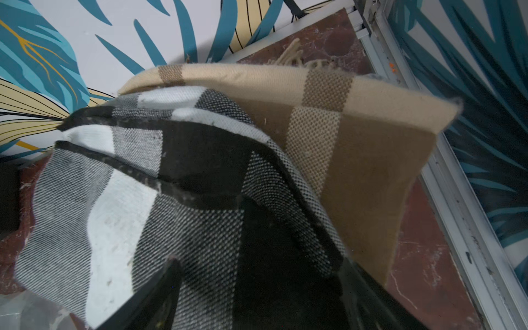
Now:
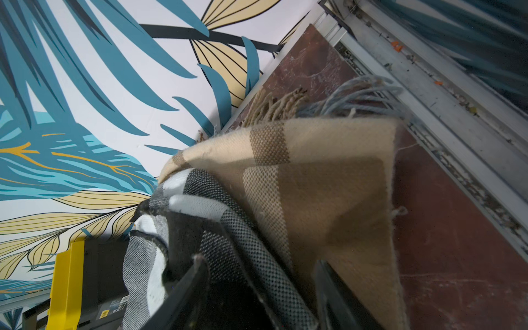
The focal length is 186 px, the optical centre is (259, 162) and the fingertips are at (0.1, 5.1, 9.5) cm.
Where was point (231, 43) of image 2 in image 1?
out of view
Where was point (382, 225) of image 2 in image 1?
[405, 184]
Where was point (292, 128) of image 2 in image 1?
[363, 83]
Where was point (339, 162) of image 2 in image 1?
[401, 125]
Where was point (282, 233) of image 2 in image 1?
[319, 176]
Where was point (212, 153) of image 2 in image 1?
[239, 80]
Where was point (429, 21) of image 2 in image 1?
[427, 59]
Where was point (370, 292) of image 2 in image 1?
[377, 234]
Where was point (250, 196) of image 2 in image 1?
[295, 134]
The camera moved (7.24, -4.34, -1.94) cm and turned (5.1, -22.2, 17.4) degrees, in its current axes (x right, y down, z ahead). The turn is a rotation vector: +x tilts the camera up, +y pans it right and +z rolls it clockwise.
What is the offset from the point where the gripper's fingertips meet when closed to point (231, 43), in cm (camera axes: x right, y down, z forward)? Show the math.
Same point in image 1: out of view, so can't triangulate
Depth ≈ 24.8 cm
Right of the camera ≈ -3.8 cm
Down from the camera ≈ -14.9 cm
From the fingertips = (right, down, depth) − fingertips = (-3.8, -14.9, 24.8) − (0.1, 5.1, 9.5) = (-3.9, -20.0, 15.3) cm
Between the fingers? no
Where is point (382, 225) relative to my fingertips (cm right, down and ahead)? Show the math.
Same point in image 1: (405, 184)
Lens distortion: small
Without the rotation = (405, 184) rotated by (-5.1, 22.2, -17.4) degrees = (589, 132)
Disparity in x = 589 − 382 = 207 px
Pixels from centre = 589 − 259 = 330 px
Depth = (focal length × move right − pixels from centre × move ahead) / disparity = (186 × 7.24 − 330 × (-1.94)) / 207 = (1346.64 − (-640.2)) / 207 = 1986.84 / 207 = 9.6 cm
Right of the camera ≈ 6.4 cm
Down from the camera ≈ 3.0 cm
From the fingertips = (right, down, depth) − fingertips = (6.4, 3.0, 9.6) − (0.1, 5.1, 9.5) = (6.3, -2.1, 0.1) cm
Between the fingers? no
